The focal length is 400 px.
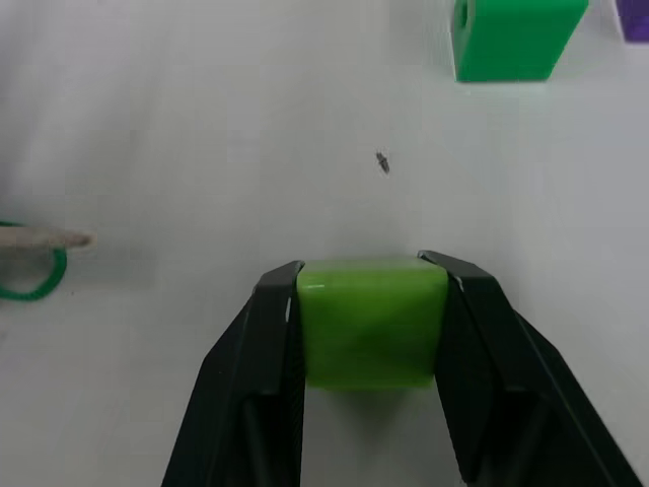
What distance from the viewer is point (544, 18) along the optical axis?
109 mm

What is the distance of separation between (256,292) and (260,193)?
0.186ft

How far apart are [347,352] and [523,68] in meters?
0.11

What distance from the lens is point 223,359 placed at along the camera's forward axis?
0.210ft

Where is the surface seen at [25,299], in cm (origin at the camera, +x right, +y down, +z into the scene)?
(-8.9, 1.8, 11.7)

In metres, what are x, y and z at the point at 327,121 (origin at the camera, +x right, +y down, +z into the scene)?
(0.001, -0.040, 0.133)

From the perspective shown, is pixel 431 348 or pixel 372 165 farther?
pixel 372 165

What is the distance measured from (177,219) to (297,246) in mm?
39

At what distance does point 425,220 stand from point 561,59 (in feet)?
0.26

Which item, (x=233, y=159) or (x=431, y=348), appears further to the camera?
(x=233, y=159)

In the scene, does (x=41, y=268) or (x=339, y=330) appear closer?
(x=339, y=330)

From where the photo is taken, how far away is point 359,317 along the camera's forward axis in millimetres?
77

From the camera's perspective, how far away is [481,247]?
11.0cm

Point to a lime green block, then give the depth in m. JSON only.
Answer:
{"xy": [372, 321], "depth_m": 0.077}

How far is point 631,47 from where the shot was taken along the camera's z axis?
13.5cm

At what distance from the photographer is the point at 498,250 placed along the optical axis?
0.11 meters

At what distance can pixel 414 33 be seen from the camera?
0.480 ft

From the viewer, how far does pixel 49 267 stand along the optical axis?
4.75 inches
